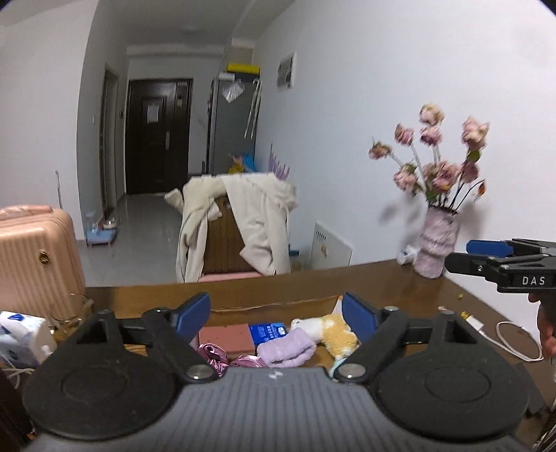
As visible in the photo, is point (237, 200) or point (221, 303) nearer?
point (221, 303)

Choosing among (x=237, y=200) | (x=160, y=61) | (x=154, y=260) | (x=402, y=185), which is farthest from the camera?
(x=160, y=61)

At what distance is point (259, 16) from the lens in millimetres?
2174

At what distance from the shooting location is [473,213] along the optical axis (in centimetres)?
68.2

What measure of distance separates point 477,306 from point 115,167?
448.2 centimetres

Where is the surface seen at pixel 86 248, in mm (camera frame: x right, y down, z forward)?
(-2002, 169, 2178)

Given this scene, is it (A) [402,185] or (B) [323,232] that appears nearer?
(A) [402,185]

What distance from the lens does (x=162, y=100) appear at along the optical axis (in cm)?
376.4

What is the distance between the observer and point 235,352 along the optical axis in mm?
417

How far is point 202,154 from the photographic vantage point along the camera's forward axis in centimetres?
434.8

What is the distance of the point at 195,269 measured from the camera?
113.7 centimetres

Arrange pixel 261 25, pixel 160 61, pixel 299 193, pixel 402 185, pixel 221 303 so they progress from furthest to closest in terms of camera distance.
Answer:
pixel 160 61
pixel 261 25
pixel 299 193
pixel 402 185
pixel 221 303

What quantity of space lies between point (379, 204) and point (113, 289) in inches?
43.78

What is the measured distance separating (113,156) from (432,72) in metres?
4.037

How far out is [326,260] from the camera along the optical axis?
1597 mm

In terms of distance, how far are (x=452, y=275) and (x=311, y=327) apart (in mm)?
635

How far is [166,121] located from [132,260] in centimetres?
290.7

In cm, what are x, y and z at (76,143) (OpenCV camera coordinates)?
(-194.0, -85.4, 182.7)

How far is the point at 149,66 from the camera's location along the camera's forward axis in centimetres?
341.4

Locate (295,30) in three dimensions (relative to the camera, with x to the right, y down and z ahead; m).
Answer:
(0.157, -1.776, 1.767)

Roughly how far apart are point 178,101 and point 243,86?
6.281 ft

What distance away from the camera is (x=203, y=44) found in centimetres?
333.4

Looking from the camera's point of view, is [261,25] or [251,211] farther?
[261,25]
